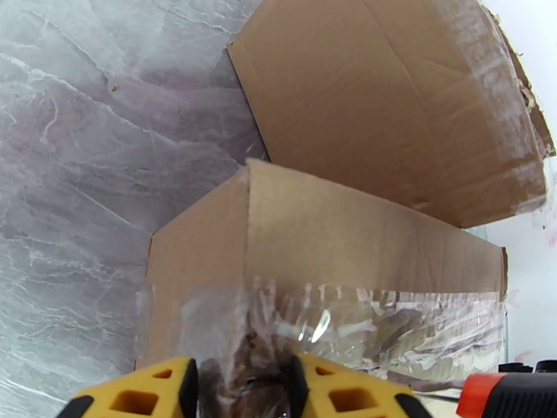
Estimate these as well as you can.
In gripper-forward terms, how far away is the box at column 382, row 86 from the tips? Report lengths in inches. 5.1 inches
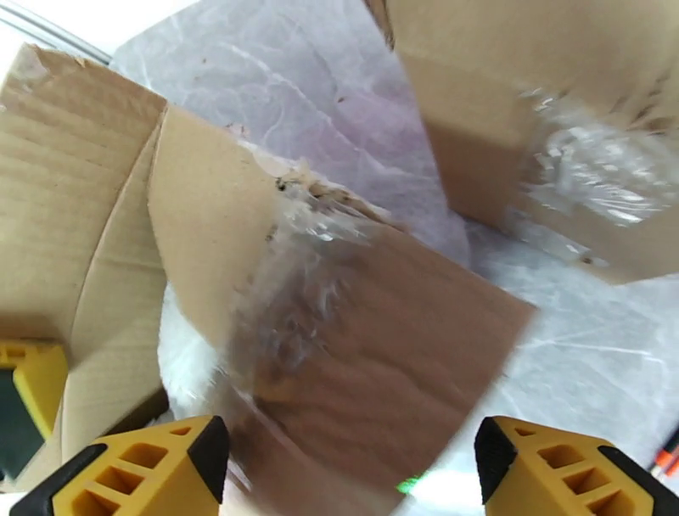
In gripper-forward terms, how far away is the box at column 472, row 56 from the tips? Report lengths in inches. 0.9 inches
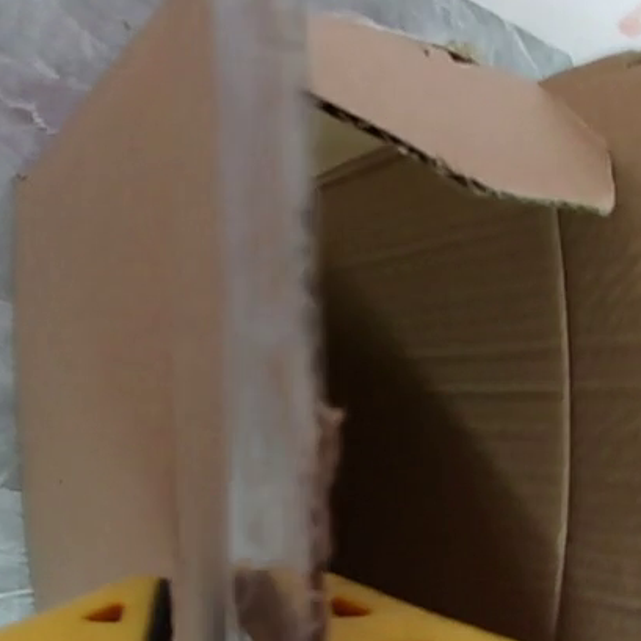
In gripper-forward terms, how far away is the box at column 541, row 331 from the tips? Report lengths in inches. 4.1 inches
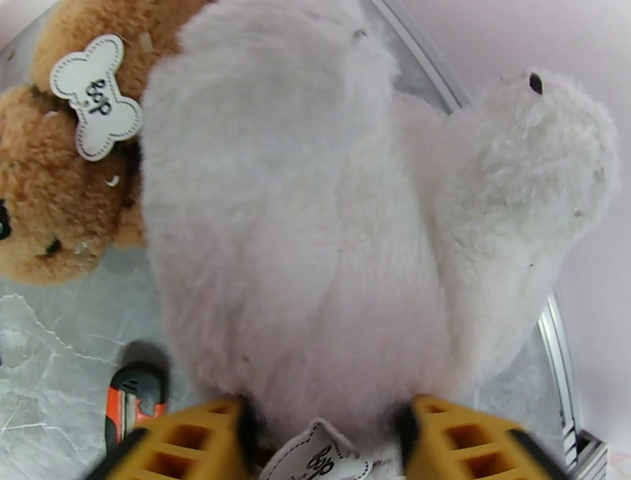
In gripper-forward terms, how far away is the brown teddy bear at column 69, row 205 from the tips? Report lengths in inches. 1.6 inches
